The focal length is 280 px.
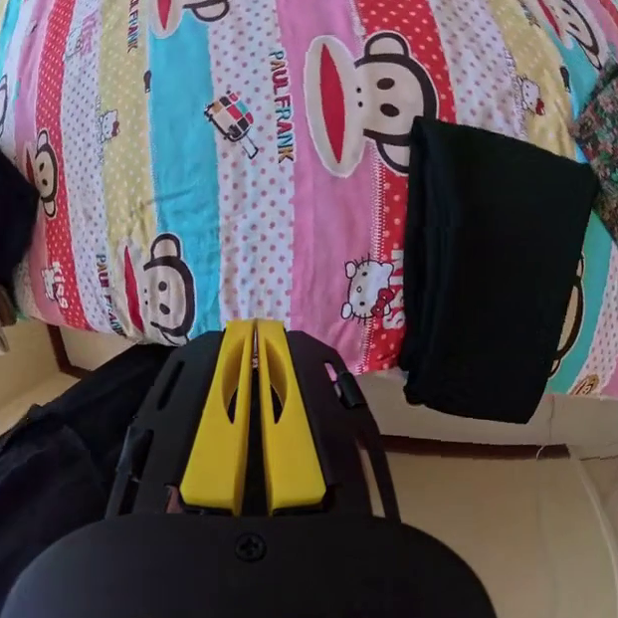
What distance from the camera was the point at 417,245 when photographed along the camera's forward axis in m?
0.329

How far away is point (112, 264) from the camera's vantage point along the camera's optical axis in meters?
0.391

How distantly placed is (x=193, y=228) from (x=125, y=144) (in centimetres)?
19.0

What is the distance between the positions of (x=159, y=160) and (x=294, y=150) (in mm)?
197

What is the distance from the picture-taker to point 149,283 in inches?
15.41

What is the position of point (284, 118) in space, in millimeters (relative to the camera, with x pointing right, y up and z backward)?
(-21, 243, -312)

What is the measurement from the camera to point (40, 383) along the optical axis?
112.8 cm

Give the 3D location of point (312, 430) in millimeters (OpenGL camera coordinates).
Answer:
(2, -34, -73)

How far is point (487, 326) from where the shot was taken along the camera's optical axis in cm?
31.0

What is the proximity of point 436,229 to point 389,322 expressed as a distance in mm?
130

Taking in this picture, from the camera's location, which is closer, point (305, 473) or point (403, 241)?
point (305, 473)

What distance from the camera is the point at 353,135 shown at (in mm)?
309

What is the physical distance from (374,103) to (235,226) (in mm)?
241

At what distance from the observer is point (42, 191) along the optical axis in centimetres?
37.4

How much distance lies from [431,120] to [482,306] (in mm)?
216

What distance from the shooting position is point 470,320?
0.308m

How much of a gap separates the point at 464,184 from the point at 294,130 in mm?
210

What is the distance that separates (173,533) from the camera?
0.038 meters

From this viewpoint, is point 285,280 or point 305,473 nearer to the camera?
point 305,473

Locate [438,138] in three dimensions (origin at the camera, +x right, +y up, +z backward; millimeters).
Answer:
(151, 187, -268)
